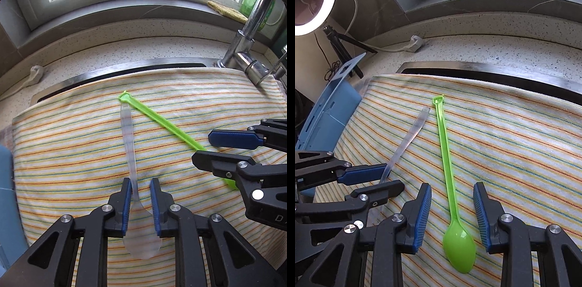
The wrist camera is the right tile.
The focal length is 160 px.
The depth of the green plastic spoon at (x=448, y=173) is 133 mm.
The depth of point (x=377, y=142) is 194 mm.
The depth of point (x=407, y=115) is 186 mm.
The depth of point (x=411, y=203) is 96 mm.
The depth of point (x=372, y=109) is 229 mm.
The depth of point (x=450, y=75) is 234 mm.
